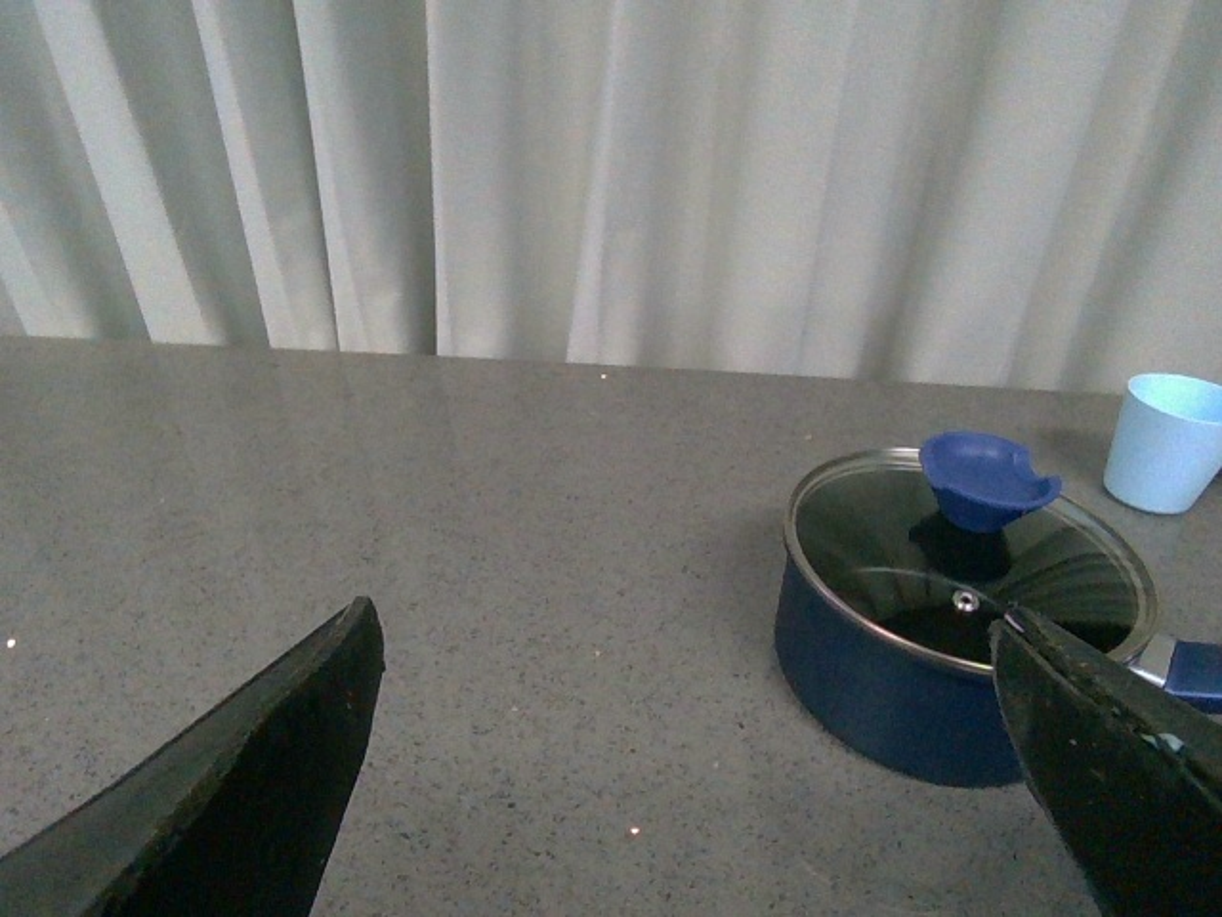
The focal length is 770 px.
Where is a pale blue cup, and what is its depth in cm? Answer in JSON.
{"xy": [1169, 446], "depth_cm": 51.9}
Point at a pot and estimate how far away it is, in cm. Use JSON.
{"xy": [860, 669], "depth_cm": 33.8}
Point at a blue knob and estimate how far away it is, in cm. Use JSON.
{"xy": [984, 480], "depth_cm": 35.4}
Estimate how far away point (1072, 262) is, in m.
0.674
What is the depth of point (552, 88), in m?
0.624
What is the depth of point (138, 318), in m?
0.786
